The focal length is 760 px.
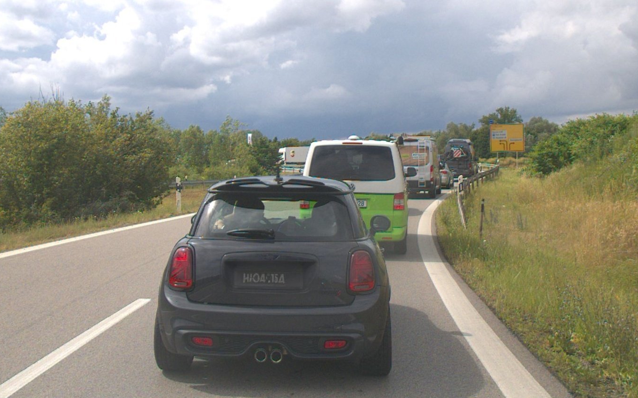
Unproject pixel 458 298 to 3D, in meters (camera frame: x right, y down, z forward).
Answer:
(1.67, 1.14, 9.24)

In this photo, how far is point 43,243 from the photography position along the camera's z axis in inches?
580

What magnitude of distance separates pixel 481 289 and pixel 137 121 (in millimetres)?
25221

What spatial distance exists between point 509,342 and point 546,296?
2048mm

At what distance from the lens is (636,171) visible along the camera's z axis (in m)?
26.0

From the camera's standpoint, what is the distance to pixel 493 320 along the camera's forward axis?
7685 millimetres

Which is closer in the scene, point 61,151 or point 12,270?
point 12,270

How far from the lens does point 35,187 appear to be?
89.7 feet

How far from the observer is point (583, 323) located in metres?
7.15

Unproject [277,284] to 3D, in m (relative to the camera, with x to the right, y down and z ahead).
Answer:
(-0.30, 0.58, 5.46)

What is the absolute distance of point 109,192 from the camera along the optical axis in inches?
1176

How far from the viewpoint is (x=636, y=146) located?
25.7 meters

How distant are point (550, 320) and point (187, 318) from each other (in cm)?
433

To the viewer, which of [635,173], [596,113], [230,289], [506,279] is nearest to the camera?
[230,289]

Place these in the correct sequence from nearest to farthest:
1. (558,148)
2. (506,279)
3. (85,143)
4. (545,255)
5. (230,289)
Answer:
(230,289) < (506,279) < (545,255) < (85,143) < (558,148)

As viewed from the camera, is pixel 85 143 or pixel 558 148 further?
pixel 558 148

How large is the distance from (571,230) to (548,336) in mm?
9638

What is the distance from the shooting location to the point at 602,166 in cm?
3277

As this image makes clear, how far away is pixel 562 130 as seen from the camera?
7413 centimetres

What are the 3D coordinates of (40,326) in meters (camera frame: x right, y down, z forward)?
(-2.65, 1.16, 7.23)

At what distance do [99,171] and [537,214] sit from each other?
16003 millimetres

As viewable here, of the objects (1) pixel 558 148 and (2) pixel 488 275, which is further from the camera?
(1) pixel 558 148

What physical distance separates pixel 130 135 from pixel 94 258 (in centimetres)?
1716
